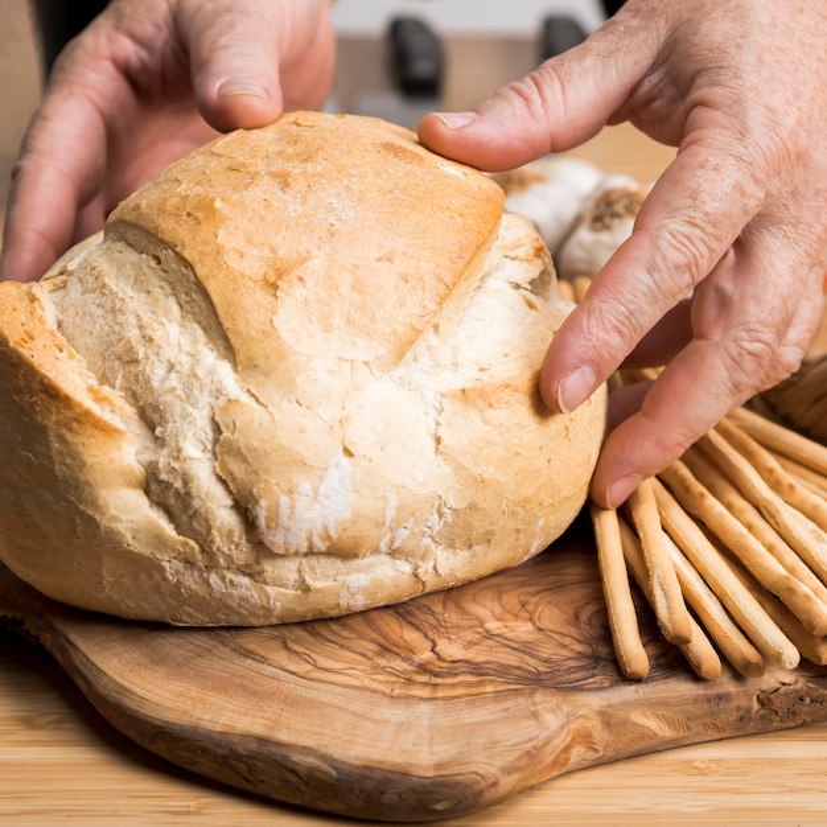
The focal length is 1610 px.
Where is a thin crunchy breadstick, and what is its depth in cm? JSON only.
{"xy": [718, 566], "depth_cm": 60.5}
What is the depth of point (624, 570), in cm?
60.3
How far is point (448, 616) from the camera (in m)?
0.599
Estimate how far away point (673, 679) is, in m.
0.572
